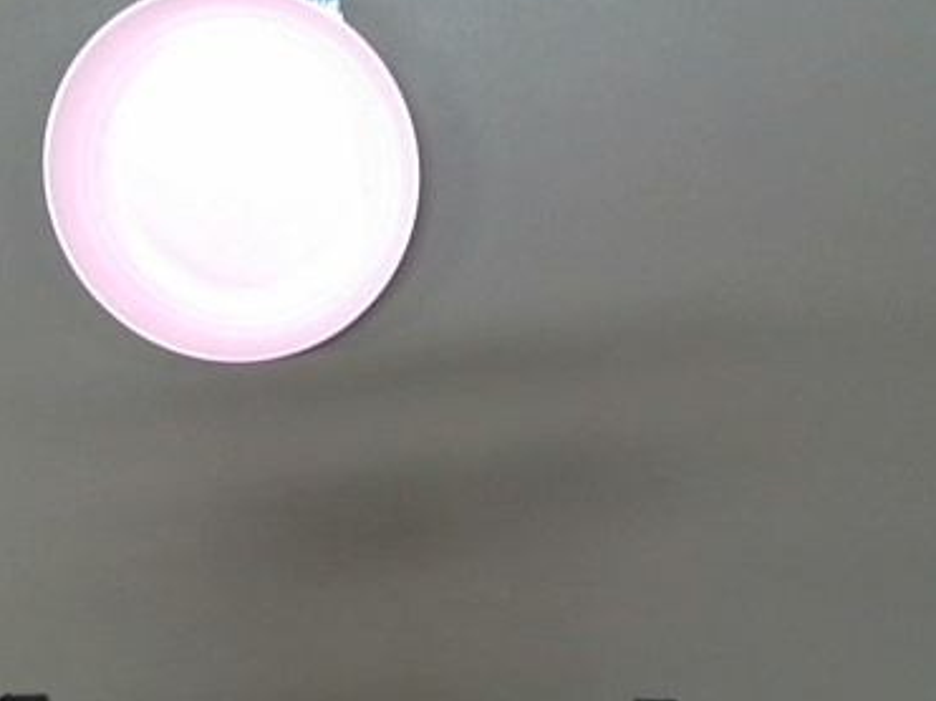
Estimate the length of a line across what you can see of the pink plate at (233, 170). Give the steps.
Actual span ~ 19.2 cm
Opposite edges: (46, 171), (417, 171)
Apparent span = 417 - 46 = 371 px
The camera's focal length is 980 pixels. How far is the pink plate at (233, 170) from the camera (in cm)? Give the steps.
Depth = focal length * actual span / apparent span = 980 * 19.2 / 371 = 50.7 cm
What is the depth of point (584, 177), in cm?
53.1
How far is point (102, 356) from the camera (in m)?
0.556
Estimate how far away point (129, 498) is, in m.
0.574
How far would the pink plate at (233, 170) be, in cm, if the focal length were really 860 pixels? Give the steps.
Depth = focal length * actual span / apparent span = 860 * 19.2 / 371 = 44.5 cm
